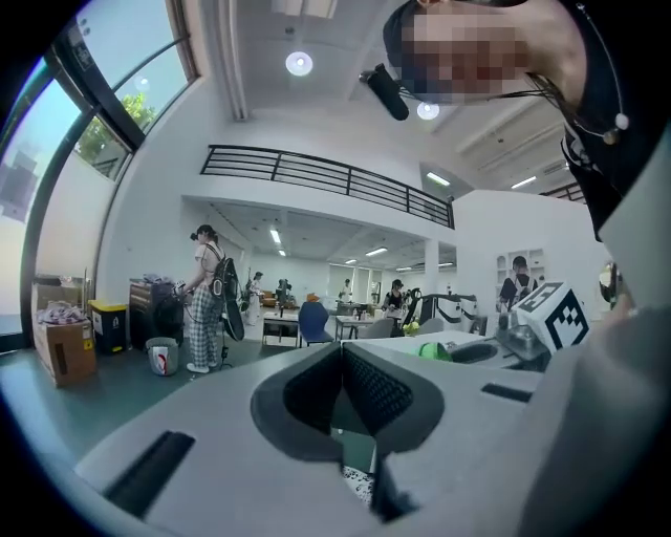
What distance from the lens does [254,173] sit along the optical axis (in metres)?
2.52

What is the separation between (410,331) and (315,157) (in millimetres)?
3330

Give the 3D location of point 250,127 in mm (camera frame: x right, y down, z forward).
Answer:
(-1936, -3064, 2575)

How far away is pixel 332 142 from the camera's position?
303.8 cm

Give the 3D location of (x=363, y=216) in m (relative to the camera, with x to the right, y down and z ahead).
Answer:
(0.475, -0.891, 2.801)

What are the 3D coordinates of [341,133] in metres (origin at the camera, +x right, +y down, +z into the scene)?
(0.094, -3.119, 3.112)

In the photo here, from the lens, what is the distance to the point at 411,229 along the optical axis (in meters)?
3.07

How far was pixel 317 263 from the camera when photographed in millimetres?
6305

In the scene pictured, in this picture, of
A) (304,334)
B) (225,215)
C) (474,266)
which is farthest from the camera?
(225,215)

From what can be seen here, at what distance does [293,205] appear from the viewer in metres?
2.50

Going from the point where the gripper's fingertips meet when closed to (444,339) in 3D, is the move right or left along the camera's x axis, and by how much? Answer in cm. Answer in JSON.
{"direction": "right", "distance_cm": 77.5}

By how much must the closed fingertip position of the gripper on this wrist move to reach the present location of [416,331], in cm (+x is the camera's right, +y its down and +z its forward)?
(47.4, 35.3, 75.1)

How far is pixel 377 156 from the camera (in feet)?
10.87

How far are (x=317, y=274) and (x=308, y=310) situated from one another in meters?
4.25

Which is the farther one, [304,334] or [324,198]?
[324,198]

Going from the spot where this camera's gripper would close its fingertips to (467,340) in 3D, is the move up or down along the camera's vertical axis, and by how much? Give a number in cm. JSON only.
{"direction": "down", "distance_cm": 49.9}

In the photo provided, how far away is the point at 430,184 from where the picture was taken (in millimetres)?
4957

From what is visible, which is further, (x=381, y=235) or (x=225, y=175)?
(x=381, y=235)

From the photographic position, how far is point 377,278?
6.20 meters

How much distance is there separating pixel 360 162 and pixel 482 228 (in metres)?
3.13

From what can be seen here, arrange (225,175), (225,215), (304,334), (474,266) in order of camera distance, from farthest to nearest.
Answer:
(225,215) > (474,266) > (225,175) > (304,334)

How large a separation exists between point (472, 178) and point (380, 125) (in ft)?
12.95

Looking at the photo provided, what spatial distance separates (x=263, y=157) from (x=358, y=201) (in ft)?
6.70

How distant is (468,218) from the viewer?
3.14 metres

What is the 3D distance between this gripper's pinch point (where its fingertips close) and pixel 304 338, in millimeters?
1870

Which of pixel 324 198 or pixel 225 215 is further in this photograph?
pixel 225 215

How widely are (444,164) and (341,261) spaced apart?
487.8 centimetres
